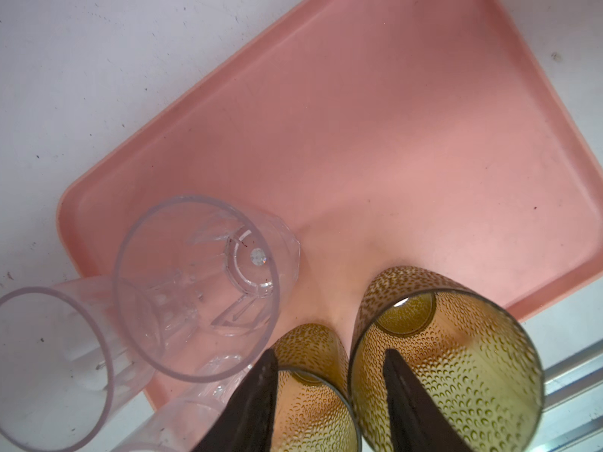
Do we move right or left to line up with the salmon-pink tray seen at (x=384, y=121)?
right
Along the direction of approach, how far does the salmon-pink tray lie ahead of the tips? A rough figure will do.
around 14 cm
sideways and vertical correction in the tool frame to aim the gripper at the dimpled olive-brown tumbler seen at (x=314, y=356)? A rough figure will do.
left by 1 cm, down by 4 cm
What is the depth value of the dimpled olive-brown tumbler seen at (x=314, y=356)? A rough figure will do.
around 14 cm
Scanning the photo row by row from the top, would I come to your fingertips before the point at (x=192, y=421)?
yes
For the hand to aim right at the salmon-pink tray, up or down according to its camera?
up
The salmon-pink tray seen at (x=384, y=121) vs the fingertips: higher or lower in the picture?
higher
